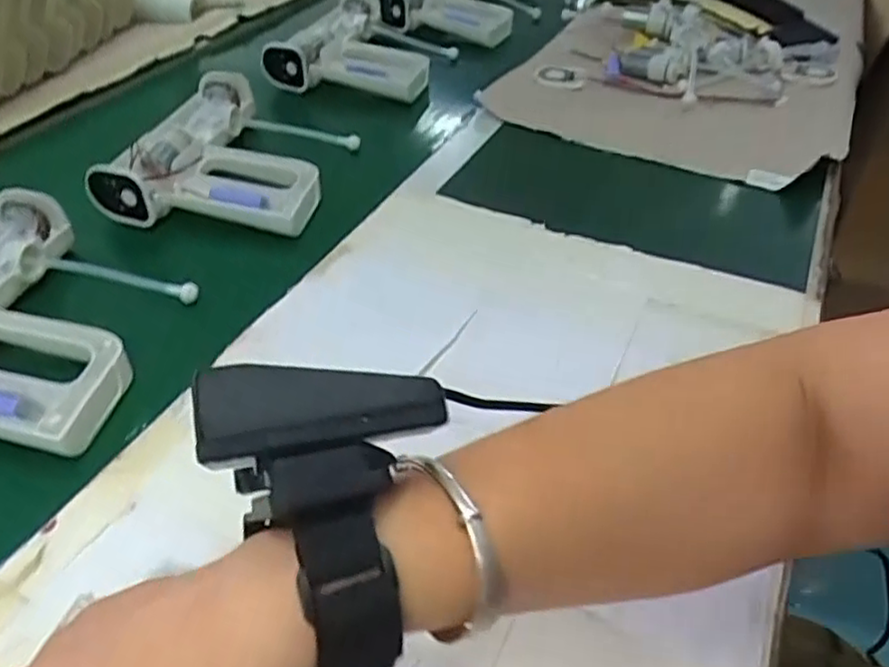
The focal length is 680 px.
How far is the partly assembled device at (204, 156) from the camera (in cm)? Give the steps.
Edge pixels: (86, 190), (359, 139)
Physical size ~ 25.4 cm
Apparent size = sqrt((359 - 86)**2 + (190 - 139)**2) = 278 px
Distance from the camera = focal length * physical size / apparent size = 680 * 25.4 / 278 = 62.1 cm
